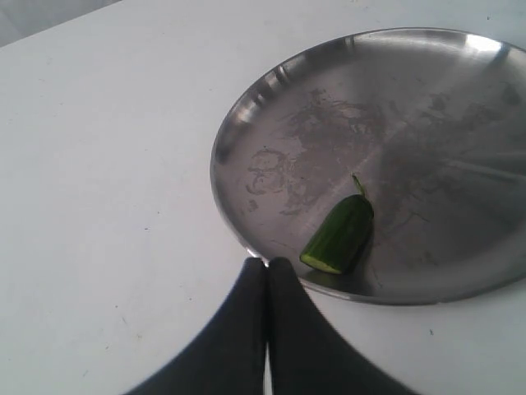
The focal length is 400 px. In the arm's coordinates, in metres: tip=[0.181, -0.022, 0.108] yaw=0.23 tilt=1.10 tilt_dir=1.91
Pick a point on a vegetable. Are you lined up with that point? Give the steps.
Vegetable: at (339, 235)
Spot straight below the gripper: (309, 386)
Offset right in the picture ~ 0.024 m
Offset up in the picture ~ 0.061 m
Picture right, in the arm's axes = (cos(yaw), sin(yaw)) = (cos(0.23), sin(0.23)) = (0.974, 0.228)
Picture up, in the arm's axes = (-sin(yaw), cos(yaw)) = (-0.228, 0.974)
Move = offset right * picture right + offset up * picture up = 0.024 * (0.974, 0.228) + 0.061 * (-0.228, 0.974) = (0.009, 0.065) m
Target = tip + move = (0.181, -0.022) + (0.009, 0.065) = (0.190, 0.043) m
Length of the move = sqrt(0.009**2 + 0.065**2) = 0.066 m
Lined up (within 0.02 m)? 0.066 >= 0.02, so no
